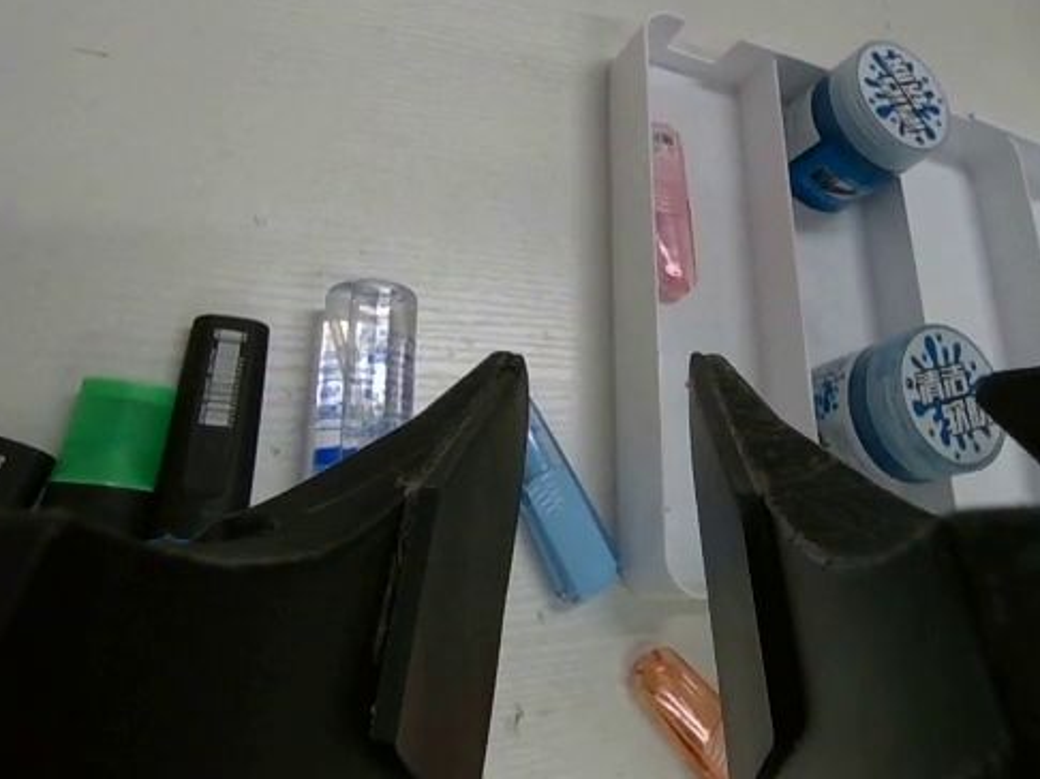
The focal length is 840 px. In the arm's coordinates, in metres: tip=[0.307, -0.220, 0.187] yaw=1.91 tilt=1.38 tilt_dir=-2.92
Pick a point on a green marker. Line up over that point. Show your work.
Green marker: at (99, 437)
Where the gripper would land: (369, 523)
Offset right in the picture ≈ -0.086 m
Offset up in the picture ≈ 0.015 m
Picture right, in the arm's axes = (cos(yaw), sin(yaw)) = (cos(1.91), sin(1.91)) = (-0.333, 0.943)
Picture up, in the arm's axes = (-sin(yaw), cos(yaw)) = (-0.943, -0.333)
Move = offset right * picture right + offset up * picture up = -0.086 * (-0.333, 0.943) + 0.015 * (-0.943, -0.333) = (0.014, -0.086) m
Target = tip + move = (0.307, -0.220) + (0.014, -0.086) = (0.321, -0.306) m
Length of the move = sqrt(0.014^2 + (-0.086)^2) = 0.087 m
Already lined up (within 0.02 m)? 0.087 >= 0.02, so no
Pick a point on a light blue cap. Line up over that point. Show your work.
Light blue cap: at (563, 510)
Where the gripper would land: (369, 523)
Offset right in the picture ≈ 0.068 m
Offset up in the picture ≈ 0.008 m
Picture right, in the arm's axes = (cos(yaw), sin(yaw)) = (cos(1.91), sin(1.91)) = (-0.333, 0.943)
Picture up, in the arm's axes = (-sin(yaw), cos(yaw)) = (-0.943, -0.333)
Move = offset right * picture right + offset up * picture up = 0.068 * (-0.333, 0.943) + 0.008 * (-0.943, -0.333) = (-0.030, 0.061) m
Target = tip + move = (0.307, -0.220) + (-0.030, 0.061) = (0.277, -0.159) m
Length of the move = sqrt((-0.030)^2 + 0.061^2) = 0.068 m
Already lined up (within 0.02 m)? 0.068 >= 0.02, so no
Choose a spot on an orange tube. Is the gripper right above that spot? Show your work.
Orange tube: at (677, 703)
Where the gripper would land: (369, 523)
Offset right in the picture ≈ 0.122 m
Offset up in the picture ≈ -0.058 m
Picture right, in the arm's axes = (cos(yaw), sin(yaw)) = (cos(1.91), sin(1.91)) = (-0.333, 0.943)
Picture up, in the arm's axes = (-sin(yaw), cos(yaw)) = (-0.943, -0.333)
Move = offset right * picture right + offset up * picture up = 0.122 * (-0.333, 0.943) + (-0.058) * (-0.943, -0.333) = (0.014, 0.134) m
Target = tip + move = (0.307, -0.220) + (0.014, 0.134) = (0.321, -0.086) m
Length of the move = sqrt(0.014^2 + 0.134^2) = 0.135 m
Lined up (within 0.02 m)? 0.135 >= 0.02, so no
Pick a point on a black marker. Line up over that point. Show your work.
Black marker: at (217, 405)
Where the gripper would land: (369, 523)
Offset right in the picture ≈ -0.056 m
Offset up in the picture ≈ 0.030 m
Picture right, in the arm's axes = (cos(yaw), sin(yaw)) = (cos(1.91), sin(1.91)) = (-0.333, 0.943)
Picture up, in the arm's axes = (-sin(yaw), cos(yaw)) = (-0.943, -0.333)
Move = offset right * picture right + offset up * picture up = -0.056 * (-0.333, 0.943) + 0.030 * (-0.943, -0.333) = (-0.010, -0.063) m
Target = tip + move = (0.307, -0.220) + (-0.010, -0.063) = (0.297, -0.283) m
Length of the move = sqrt((-0.010)^2 + (-0.063)^2) = 0.064 m
Already lined up (within 0.02 m)? 0.064 >= 0.02, so no
